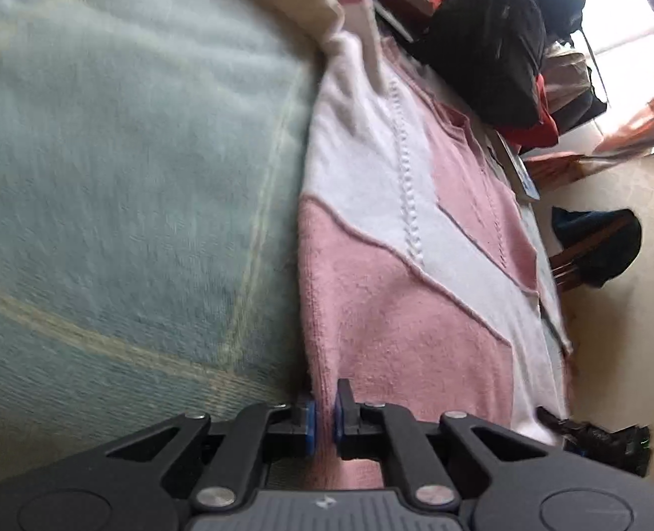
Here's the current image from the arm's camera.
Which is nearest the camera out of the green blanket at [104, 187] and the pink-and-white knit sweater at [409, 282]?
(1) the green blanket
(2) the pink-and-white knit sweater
1
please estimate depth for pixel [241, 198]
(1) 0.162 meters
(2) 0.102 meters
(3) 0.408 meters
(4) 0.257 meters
1
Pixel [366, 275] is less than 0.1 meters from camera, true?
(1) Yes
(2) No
2
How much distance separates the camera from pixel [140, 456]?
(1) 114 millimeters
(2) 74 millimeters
2
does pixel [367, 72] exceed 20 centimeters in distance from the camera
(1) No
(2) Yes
2
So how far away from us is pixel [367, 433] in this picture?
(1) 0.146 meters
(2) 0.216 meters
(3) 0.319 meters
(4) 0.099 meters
4
